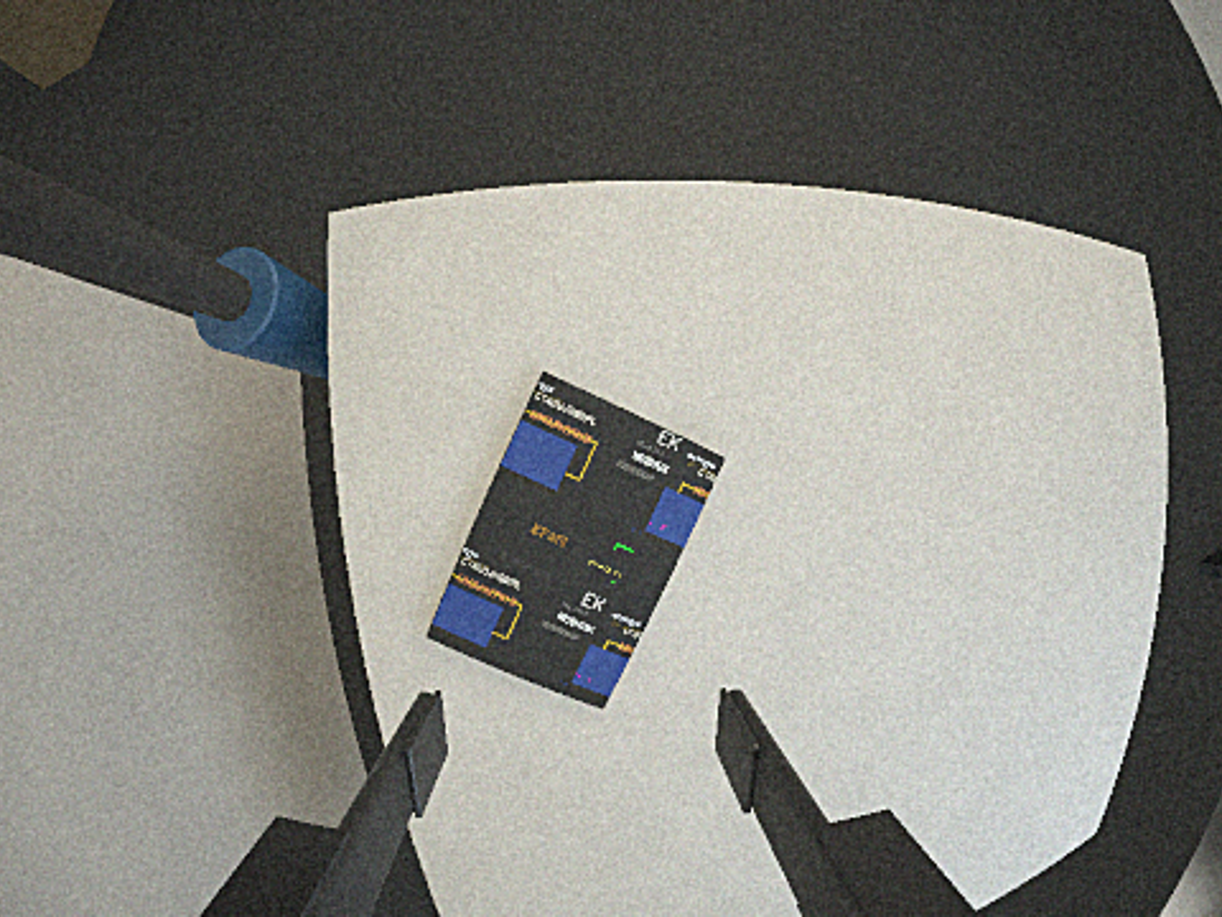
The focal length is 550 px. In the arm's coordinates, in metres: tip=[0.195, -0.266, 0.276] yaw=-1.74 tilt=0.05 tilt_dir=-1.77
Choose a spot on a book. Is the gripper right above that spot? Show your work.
Book: at (574, 543)
Going straight down, the gripper lands at: (561, 547)
Offset right in the image ≈ 0.010 m
Offset up in the image ≈ 0.003 m
Image right, in the arm's axes = (cos(yaw), sin(yaw)) = (cos(-1.74), sin(-1.74)) = (-0.168, -0.986)
Image up, in the arm's axes = (-sin(yaw), cos(yaw)) = (0.986, -0.168)
Move = offset right × image right + offset up × image up = 0.010 × (-0.168, -0.986) + 0.003 × (0.986, -0.168) = (0.001, -0.010) m
Goal = tip + move = (0.195, -0.266) + (0.001, -0.010) = (0.196, -0.276) m
Distance to move = √(0.001² + (-0.010)²) = 0.010 m
Lined up (within 0.02 m)? 0.010 < 0.02, so yes
